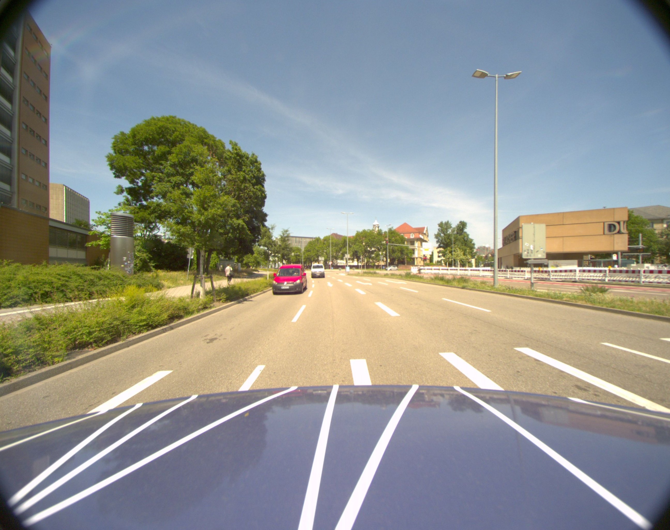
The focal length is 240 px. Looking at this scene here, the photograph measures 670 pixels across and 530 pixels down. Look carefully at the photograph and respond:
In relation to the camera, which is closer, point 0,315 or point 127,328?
point 127,328

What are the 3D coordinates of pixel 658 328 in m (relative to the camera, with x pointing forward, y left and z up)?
(5.54, -7.59, -1.42)

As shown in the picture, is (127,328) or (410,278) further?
(410,278)

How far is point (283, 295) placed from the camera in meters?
14.4

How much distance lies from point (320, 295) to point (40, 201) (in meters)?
51.4

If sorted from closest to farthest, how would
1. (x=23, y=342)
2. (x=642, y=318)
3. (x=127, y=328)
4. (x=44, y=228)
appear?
(x=23, y=342), (x=127, y=328), (x=642, y=318), (x=44, y=228)

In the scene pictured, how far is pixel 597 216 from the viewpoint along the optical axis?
1029 inches

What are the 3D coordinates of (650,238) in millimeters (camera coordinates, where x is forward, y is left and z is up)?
(72702, -97028, 8813)

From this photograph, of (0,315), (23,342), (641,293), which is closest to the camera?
(23,342)

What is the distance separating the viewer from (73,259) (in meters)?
20.5

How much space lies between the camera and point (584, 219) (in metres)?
26.6

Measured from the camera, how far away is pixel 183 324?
22.0 ft

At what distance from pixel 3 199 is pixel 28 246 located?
89.8 ft

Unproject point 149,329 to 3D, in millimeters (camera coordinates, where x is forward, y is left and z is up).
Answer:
(5674, 4504, -1489)

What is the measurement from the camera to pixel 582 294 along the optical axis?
9.79m

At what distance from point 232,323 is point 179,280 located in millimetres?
15307

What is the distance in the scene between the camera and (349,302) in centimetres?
1073

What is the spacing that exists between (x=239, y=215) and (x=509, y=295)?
89.3ft

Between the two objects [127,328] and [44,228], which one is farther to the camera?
[44,228]

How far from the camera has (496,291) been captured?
11695mm

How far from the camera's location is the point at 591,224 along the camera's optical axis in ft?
86.6

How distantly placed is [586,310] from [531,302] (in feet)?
6.39

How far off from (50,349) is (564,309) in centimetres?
1299
